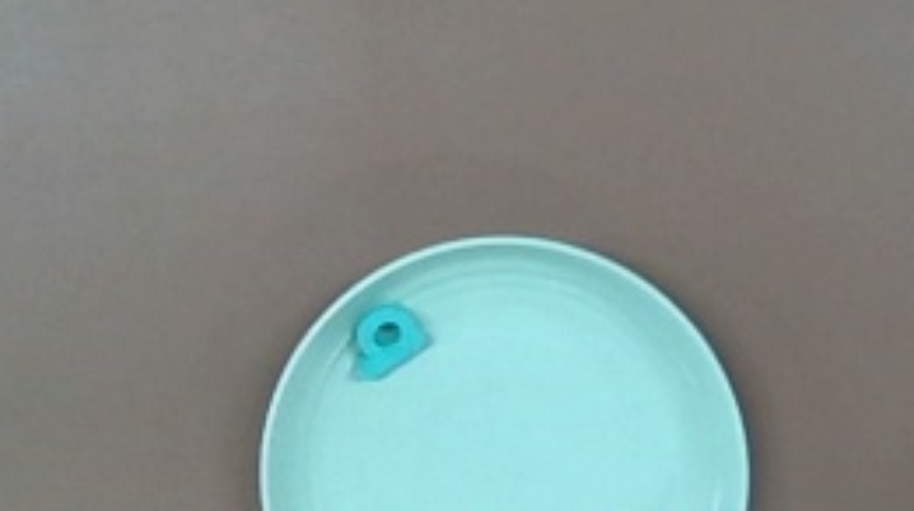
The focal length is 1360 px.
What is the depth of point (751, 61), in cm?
55.6
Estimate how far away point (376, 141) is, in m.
0.563
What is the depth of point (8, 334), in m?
0.578
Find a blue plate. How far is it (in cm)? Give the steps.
Location: (499, 407)
Edge pixels: (260, 476), (747, 476)
Apparent size = 747 - 260 = 487 px
Physical size: about 20.0 cm
Depth = focal length * physical size / apparent size = 1360 * 20.0 / 487 = 55.9 cm
